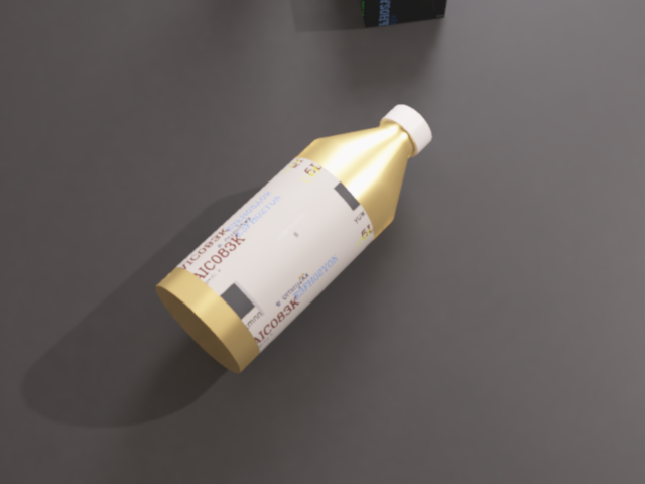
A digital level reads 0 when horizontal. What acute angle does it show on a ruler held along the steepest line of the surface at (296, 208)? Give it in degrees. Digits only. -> 2
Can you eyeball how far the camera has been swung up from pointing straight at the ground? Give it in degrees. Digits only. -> 27
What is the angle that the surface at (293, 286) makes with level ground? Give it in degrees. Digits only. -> 56
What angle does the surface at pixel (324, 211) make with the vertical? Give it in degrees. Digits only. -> 68
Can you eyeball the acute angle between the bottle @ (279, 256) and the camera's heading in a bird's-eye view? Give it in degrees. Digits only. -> 45
